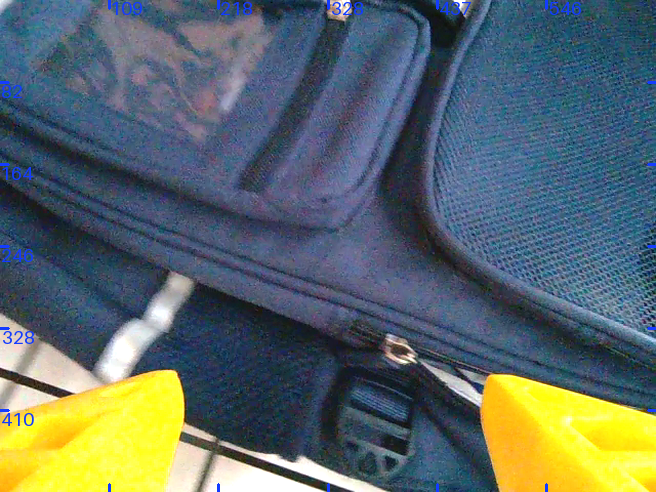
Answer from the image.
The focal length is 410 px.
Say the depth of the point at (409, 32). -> Looks like 6.8 inches.
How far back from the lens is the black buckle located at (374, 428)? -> 6.1 inches from the camera.
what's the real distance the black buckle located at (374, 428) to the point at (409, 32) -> Approximately 6.5 inches.
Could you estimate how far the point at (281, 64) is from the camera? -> I'd estimate 6.6 inches.
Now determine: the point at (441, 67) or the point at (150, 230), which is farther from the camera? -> The point at (441, 67) is further.
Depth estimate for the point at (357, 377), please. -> 6.3 inches, roughly.
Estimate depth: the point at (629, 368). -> I'd say 5.3 inches.
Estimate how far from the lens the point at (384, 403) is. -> Looks like 6.3 inches.
